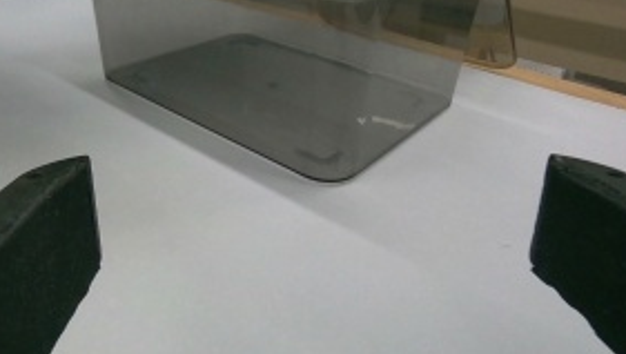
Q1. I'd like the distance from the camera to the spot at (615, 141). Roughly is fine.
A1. Seen from the camera, the spot at (615, 141) lies at a depth of 33 cm.

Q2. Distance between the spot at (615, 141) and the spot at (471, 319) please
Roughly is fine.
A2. From the spot at (615, 141) to the spot at (471, 319) it is 21 cm.

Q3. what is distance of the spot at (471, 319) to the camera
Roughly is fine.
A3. The spot at (471, 319) appears at a camera distance of 20 cm.

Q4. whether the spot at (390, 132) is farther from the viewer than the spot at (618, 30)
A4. No

